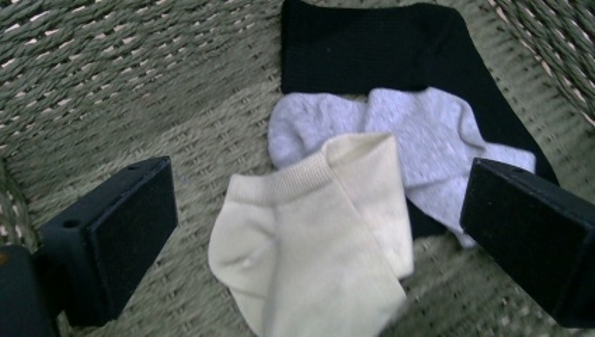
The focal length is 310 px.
Prompt: What's the straight distance from the point at (373, 152) over to the grey sock at pixel (421, 132) (millimeters)? A rough figure will do. Reply in plain English.
Response: The distance of the point at (373, 152) from the grey sock at pixel (421, 132) is about 47mm.

Prompt: Depth reading at the cream sock at pixel (323, 232) (millimeters)? A rough figure will do. Reply in plain English.
Response: The z-distance from the camera to the cream sock at pixel (323, 232) is 167mm.

Prompt: Please tell me the depth of the grey sock at pixel (421, 132) as seen from the camera. In millimeters, please. A rough figure will do. Reply in plain English.
Response: In this image, the depth of the grey sock at pixel (421, 132) is roughly 198mm.

Prompt: Where along the depth axis is the point at (191, 278), counting from the camera (millimeters)? A rough figure will do. Reply in plain English.
Response: From the lens, the point at (191, 278) is about 189mm away.

